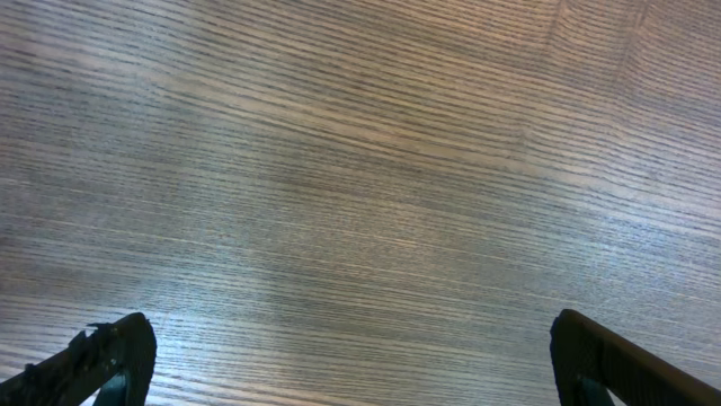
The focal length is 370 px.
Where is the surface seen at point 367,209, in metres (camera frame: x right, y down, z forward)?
(0.003, 0.002, 0.164)

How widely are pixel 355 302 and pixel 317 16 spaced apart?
0.126 m

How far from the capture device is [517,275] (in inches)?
6.93

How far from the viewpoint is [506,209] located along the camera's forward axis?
0.557ft

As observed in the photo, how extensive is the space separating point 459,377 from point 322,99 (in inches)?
5.87

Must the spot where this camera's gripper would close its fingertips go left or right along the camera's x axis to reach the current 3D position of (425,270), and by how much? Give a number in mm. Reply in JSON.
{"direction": "right", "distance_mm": 31}

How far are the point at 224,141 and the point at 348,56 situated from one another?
63 millimetres

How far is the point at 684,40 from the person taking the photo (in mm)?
163

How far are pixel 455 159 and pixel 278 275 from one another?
0.313 ft

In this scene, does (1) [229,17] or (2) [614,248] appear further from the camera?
(2) [614,248]

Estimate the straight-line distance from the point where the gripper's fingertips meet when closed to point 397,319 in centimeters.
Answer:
8.4

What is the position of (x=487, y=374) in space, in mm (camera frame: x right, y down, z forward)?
(64, 86, 184)

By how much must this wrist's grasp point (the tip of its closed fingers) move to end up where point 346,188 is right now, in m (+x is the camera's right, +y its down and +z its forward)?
(-0.006, -0.040, 0.067)

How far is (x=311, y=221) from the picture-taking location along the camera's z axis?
163mm

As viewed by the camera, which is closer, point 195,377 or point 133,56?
point 133,56

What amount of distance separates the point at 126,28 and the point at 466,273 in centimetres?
17.9

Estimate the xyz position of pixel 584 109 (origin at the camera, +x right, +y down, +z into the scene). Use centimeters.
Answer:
(10.1, -4.3, 16.5)

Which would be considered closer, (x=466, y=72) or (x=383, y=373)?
(x=466, y=72)

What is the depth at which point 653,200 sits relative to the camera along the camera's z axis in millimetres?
175

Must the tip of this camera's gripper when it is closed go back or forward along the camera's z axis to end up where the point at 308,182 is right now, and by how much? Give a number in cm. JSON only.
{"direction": "forward", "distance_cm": 6.5}

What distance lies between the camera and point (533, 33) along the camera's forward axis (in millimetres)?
157

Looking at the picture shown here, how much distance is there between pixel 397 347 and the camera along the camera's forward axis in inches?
6.97

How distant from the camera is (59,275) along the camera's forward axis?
0.158 metres

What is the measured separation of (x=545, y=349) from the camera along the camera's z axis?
0.184 m

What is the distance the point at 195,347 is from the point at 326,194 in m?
0.094
